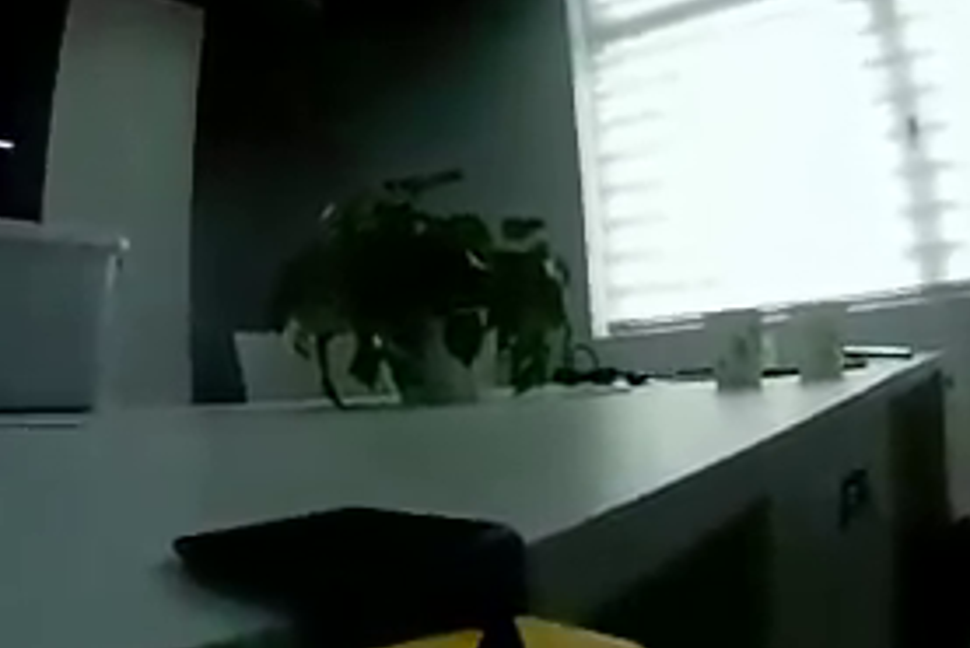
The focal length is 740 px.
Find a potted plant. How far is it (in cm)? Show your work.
Pixel: (411, 281)
Edge pixels: (273, 306), (566, 274)
Size in pixels = √((566 − 273)² + (306 − 274)²) = 295 px
True size ≈ 40.9 cm
Distance from the camera = focal length × true size ÷ size in pixels = 740 × 40.9 ÷ 295 = 102.6 cm
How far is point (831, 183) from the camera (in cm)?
220.4
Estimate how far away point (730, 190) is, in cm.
243.0
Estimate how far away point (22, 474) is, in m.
0.260
